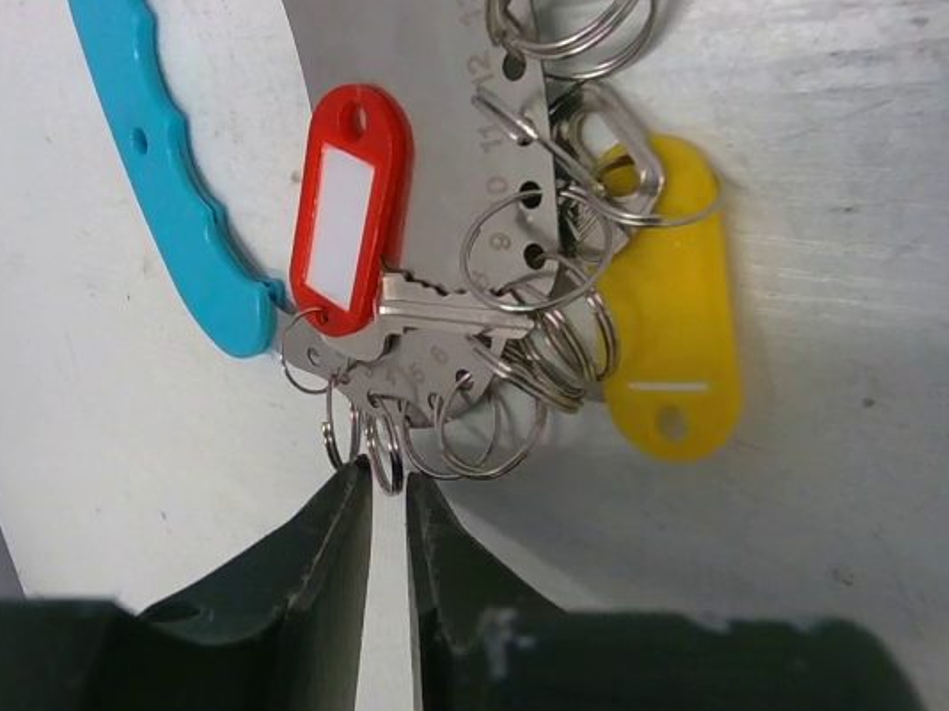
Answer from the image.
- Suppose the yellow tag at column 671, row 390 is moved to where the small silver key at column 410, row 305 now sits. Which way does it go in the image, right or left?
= left
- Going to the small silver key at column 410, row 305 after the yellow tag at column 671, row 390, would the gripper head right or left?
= left
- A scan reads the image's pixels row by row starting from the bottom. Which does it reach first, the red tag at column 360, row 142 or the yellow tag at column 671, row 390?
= the yellow tag
